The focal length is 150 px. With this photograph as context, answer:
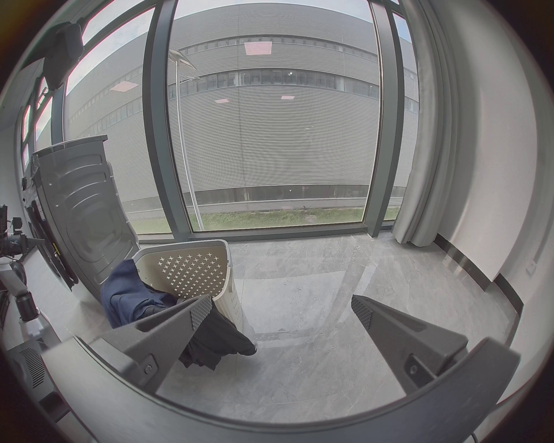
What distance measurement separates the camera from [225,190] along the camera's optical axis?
980mm

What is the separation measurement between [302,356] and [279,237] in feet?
2.519

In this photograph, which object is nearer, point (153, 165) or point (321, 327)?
point (321, 327)

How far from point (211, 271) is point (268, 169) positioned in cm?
69.4

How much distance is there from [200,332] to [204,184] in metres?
0.894

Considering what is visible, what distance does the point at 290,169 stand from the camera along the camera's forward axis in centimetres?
95.3

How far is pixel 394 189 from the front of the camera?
1014 millimetres

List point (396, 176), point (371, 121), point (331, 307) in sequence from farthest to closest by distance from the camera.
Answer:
1. point (396, 176)
2. point (371, 121)
3. point (331, 307)

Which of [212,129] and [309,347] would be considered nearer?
[309,347]

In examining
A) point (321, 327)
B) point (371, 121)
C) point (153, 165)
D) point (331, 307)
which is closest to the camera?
point (321, 327)

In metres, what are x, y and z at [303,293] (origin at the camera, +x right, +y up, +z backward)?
(0.129, -0.354, -0.689)

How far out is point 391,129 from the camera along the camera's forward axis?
0.727m

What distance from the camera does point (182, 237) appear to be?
95.7 centimetres

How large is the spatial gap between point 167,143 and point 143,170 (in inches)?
11.68

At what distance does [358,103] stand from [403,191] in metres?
0.797

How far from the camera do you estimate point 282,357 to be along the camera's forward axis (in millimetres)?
429

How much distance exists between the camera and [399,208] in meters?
1.104

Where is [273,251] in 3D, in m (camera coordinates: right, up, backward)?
(-0.021, -0.200, -0.981)

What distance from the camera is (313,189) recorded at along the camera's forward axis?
103.3 centimetres

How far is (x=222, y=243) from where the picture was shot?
49.6 centimetres

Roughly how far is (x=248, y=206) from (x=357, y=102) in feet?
3.420

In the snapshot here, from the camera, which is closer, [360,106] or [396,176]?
[360,106]

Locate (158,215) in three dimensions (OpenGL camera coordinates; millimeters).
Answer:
(-937, 50, -996)
